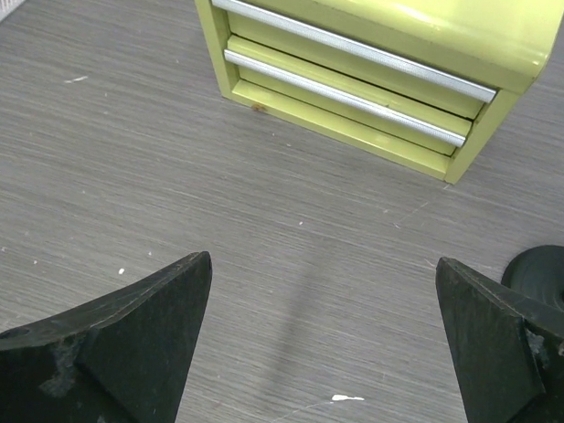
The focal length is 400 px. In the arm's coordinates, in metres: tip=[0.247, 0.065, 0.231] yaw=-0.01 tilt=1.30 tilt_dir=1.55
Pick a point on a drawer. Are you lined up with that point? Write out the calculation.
Drawer: pixel (416, 122)
Spot straight below the gripper: (315, 340)
Offset right in the image: about 0.087 m
Offset up in the image: about 0.182 m
Image right, in the arm's axes = (cos(yaw), sin(yaw)) = (cos(-0.01), sin(-0.01)) = (1.000, -0.010)
Image up, in the arm's axes = (-sin(yaw), cos(yaw)) = (0.010, 1.000)
Move = offset right * image right + offset up * image up = 0.087 * (1.000, -0.010) + 0.182 * (0.010, 1.000) = (0.089, 0.181) m
Goal = tip + move = (0.247, 0.065) + (0.089, 0.181) = (0.336, 0.246) m
Distance to move = sqrt(0.089^2 + 0.181^2) = 0.202 m
Lined up (within 0.02 m)? 0.202 >= 0.02, so no
